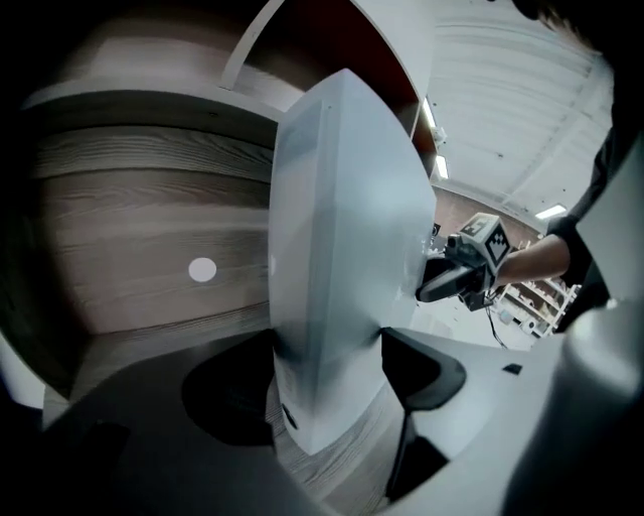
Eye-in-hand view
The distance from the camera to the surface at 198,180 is 16.9 cm.
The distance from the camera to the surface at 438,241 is 205.0 cm.
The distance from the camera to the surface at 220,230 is 22.6 cm.
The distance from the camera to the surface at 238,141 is 16.6 cm.
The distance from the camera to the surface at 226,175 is 19.1 cm.
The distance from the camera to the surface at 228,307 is 29.8 cm.
